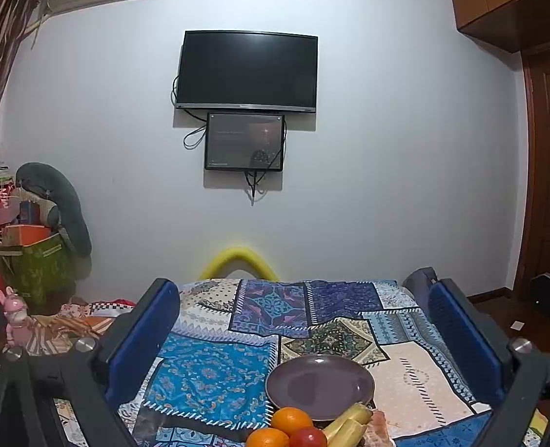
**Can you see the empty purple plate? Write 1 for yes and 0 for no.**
1

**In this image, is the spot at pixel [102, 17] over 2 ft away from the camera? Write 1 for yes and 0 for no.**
1

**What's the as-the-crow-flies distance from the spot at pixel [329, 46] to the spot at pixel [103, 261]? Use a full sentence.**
The estimated distance from the spot at pixel [103, 261] to the spot at pixel [329, 46] is 5.9 ft.

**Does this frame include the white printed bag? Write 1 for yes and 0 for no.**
0

